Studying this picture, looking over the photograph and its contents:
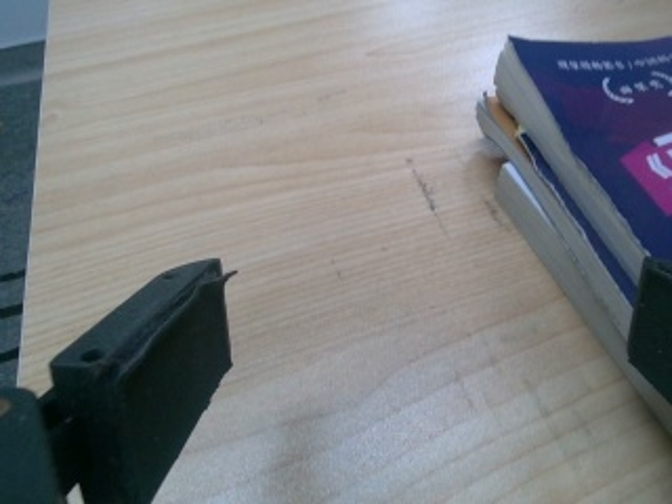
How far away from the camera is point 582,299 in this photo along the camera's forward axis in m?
0.14

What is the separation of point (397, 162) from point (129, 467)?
153mm

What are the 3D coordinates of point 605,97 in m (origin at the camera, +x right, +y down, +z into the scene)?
(0.094, -0.054, 0.151)

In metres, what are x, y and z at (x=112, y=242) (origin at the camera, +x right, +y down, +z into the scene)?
(-0.084, -0.004, 0.180)

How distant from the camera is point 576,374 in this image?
13.2 centimetres

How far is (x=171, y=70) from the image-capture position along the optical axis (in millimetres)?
242

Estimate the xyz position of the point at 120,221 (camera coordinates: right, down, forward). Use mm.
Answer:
(-83, -12, 186)

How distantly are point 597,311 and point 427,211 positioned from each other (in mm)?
70

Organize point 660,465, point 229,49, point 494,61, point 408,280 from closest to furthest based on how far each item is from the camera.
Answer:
1. point 660,465
2. point 408,280
3. point 494,61
4. point 229,49

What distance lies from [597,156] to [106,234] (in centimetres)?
17.7

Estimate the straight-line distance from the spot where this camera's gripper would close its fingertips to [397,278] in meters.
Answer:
0.05

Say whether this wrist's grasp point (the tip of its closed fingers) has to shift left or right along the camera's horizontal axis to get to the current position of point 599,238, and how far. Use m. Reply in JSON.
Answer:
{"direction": "right", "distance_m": 0.057}

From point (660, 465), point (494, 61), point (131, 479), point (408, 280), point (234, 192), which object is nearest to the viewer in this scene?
point (131, 479)

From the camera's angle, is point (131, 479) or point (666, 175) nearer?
point (131, 479)

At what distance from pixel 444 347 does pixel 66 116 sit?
20.5cm

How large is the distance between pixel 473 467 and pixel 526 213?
8.5 centimetres

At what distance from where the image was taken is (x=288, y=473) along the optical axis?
0.416ft

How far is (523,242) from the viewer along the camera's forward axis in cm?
16.1

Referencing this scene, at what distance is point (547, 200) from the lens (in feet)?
0.47

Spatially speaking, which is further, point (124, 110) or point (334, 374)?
point (124, 110)

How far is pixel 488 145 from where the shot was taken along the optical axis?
0.19m

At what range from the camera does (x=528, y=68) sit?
0.15 metres

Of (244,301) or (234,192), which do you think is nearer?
(244,301)

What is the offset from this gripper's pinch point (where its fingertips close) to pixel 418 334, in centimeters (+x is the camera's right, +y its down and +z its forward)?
(0.7, 1.9, 3.3)

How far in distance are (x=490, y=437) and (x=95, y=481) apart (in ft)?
0.33

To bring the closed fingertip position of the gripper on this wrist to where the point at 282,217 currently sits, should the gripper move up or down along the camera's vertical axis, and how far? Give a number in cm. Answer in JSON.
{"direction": "up", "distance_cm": 2.1}

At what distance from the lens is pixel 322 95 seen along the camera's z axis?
220 mm
